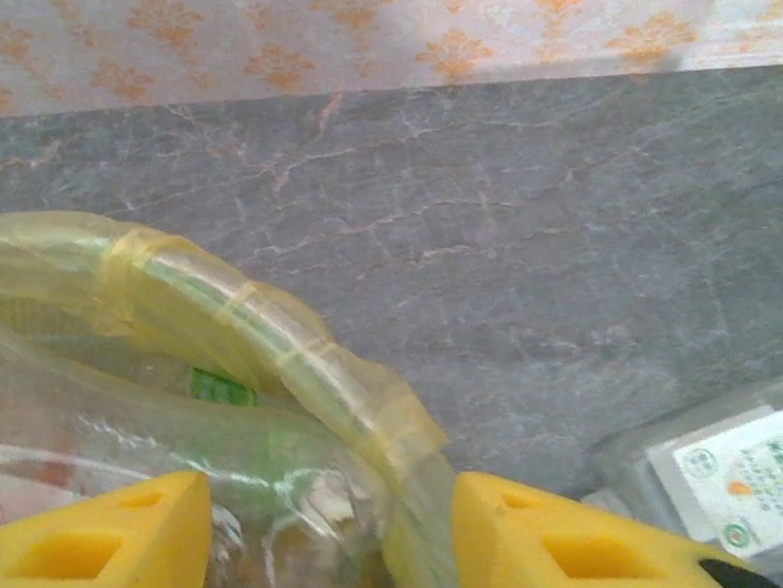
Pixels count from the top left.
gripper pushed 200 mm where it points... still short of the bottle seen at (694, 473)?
no
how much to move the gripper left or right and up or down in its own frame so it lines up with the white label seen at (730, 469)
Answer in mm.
right by 221 mm, down by 153 mm
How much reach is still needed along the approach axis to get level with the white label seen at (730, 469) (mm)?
163 mm
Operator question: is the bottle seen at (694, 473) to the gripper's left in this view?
no
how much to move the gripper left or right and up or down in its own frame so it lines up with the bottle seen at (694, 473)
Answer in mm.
right by 203 mm, down by 156 mm
